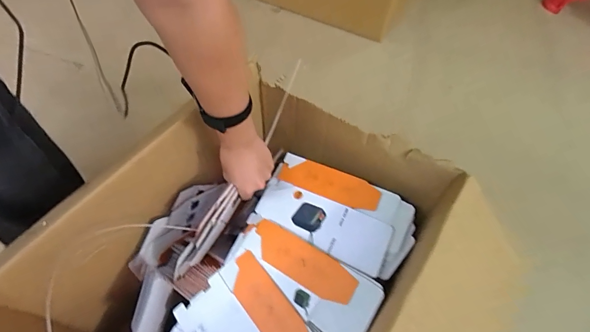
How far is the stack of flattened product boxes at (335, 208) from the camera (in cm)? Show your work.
Endpoints: (272, 177), (411, 248)
Actual size ≈ 27.2 cm
Size in pixels = sqrt((411 - 272)^2 + (248 - 177)^2) = 156 px
Focal length ≈ 340 px
Depth = focal length * actual size / size in pixels = 340 * 27.2 / 156 = 59.3 cm
